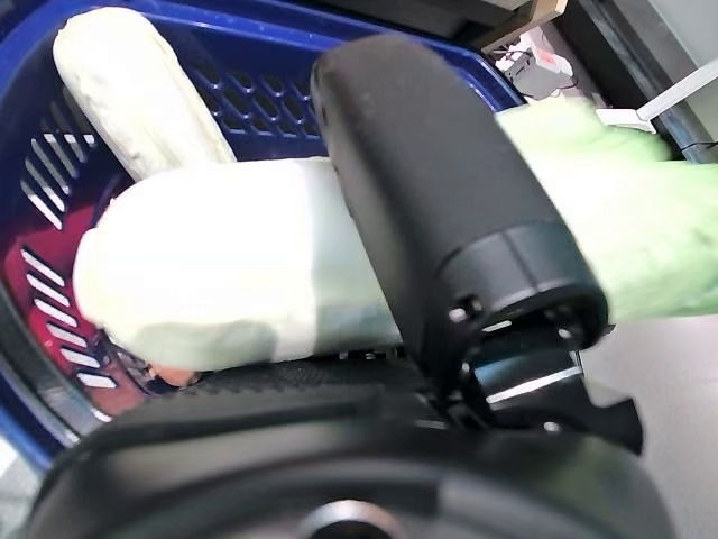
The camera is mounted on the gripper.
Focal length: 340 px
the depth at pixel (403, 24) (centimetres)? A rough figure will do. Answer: That's 33 cm.
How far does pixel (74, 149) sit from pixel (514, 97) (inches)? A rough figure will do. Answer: It's about 16 in.
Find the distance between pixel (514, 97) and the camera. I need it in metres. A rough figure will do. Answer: Depth: 0.36 m.
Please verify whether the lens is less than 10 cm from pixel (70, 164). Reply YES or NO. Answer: NO.
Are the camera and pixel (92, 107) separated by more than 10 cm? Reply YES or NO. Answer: YES.
